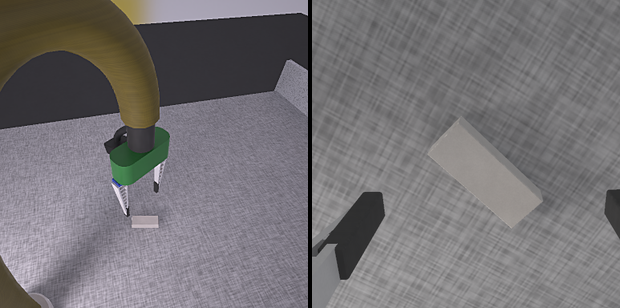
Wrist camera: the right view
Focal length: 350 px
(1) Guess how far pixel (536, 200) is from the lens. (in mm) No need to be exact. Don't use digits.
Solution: One hundred ninety millimetres
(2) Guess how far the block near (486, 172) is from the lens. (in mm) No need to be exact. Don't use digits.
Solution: One hundred eighty-seven millimetres
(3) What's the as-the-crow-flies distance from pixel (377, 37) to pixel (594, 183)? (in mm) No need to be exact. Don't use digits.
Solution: One hundred forty-two millimetres
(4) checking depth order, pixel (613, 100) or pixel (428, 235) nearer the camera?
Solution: Pixel (613, 100)
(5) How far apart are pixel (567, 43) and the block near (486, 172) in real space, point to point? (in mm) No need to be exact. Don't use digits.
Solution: Seventy-nine millimetres
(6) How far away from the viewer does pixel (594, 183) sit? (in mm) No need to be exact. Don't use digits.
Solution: Two hundred millimetres
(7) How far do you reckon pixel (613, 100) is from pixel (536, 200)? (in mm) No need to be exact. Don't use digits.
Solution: Sixty-eight millimetres
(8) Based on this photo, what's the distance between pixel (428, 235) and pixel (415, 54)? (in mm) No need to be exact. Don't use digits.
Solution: One hundred seven millimetres
